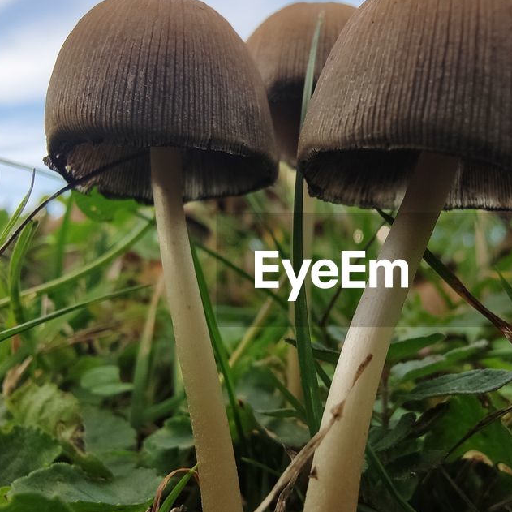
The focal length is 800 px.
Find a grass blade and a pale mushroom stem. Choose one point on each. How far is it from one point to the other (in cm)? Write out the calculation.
Grass blade: at (299, 260), depth: about 11.3 cm
Pale mushroom stem: at (350, 432), depth: about 9.6 cm
Offset in the image plane: about 2.2 cm
Depth offset = 11.3 - 9.6 = 1.7 cm
Distance = sqrt(offset in the image plane^2 + depth offset^2) = sqrt(2.2^2 + 1.7^2) = 2.8 cm
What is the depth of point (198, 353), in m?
0.110
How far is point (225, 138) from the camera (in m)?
0.104
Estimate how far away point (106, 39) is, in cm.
10.3
